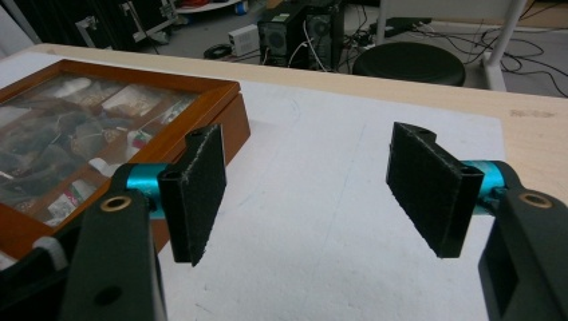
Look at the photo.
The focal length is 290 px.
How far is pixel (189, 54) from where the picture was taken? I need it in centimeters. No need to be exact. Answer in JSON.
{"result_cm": 226}
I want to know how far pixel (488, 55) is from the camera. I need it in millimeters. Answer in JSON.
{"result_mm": 1575}
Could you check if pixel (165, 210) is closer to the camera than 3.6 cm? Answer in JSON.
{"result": false}
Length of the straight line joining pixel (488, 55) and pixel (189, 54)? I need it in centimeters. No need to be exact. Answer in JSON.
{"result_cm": 198}
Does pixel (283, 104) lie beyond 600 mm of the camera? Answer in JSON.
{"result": false}
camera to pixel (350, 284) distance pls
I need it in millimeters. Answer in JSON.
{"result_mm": 187}
